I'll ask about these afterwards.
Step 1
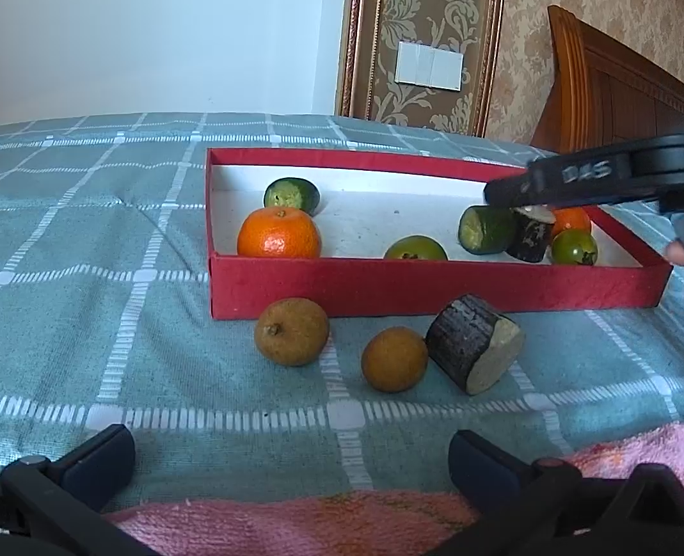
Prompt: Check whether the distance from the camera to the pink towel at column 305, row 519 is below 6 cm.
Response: no

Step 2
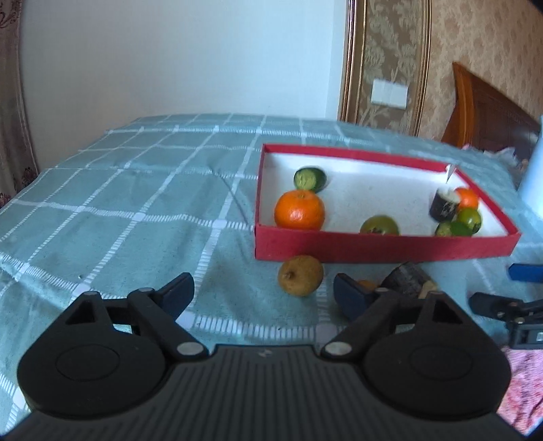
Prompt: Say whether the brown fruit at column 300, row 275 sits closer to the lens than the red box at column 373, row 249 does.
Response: yes

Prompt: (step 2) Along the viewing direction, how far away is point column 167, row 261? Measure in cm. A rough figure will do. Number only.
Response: 19

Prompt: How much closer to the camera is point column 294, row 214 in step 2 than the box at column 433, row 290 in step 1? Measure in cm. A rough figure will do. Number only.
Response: 3

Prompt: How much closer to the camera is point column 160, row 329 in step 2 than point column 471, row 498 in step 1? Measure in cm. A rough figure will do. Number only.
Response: 5

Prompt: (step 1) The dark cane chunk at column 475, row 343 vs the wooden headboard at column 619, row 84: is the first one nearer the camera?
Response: yes

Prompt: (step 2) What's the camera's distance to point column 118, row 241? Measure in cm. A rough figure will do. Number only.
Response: 20

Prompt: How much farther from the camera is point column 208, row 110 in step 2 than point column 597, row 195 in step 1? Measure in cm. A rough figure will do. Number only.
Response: 63

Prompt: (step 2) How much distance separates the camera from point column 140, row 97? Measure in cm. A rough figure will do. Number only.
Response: 73

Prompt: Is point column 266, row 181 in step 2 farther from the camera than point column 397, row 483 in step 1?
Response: yes

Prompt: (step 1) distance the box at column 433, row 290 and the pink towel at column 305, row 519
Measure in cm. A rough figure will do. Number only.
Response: 14

